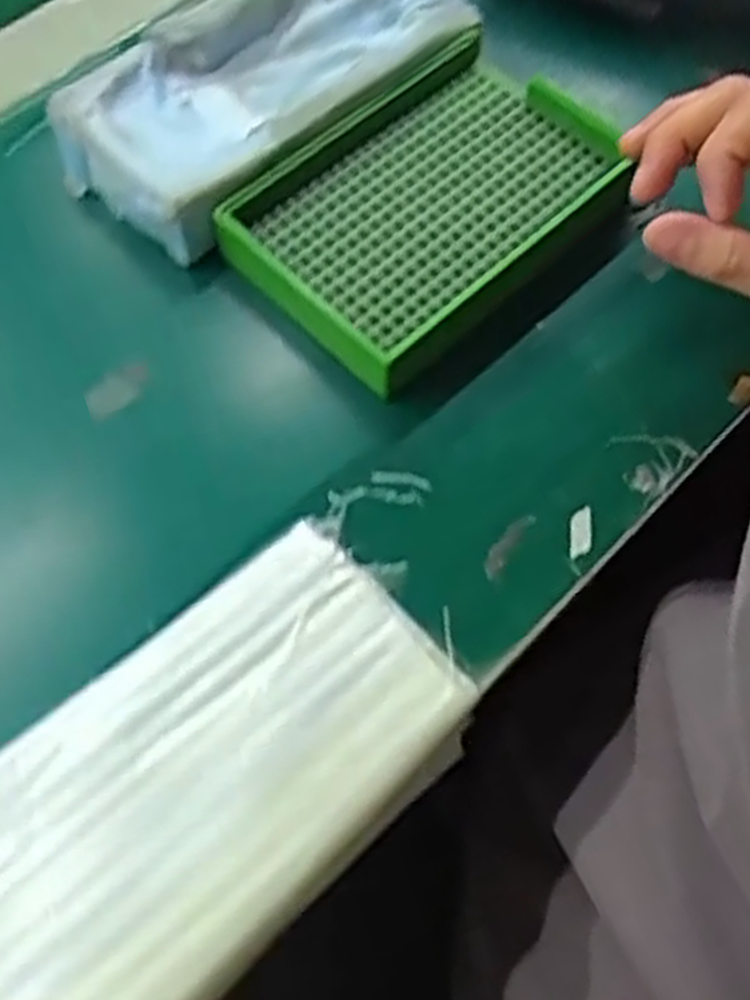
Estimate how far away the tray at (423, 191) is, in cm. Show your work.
Opposite edges: (290, 318), (561, 90)
True size: about 13.2 cm
Size in the image = sqrt((561 - 290)^2 + (318 - 90)^2) = 354 px
Focal length: about 1020 px
Distance = focal length * true size / size in the image = 1020 * 13.2 / 354 = 38.0 cm
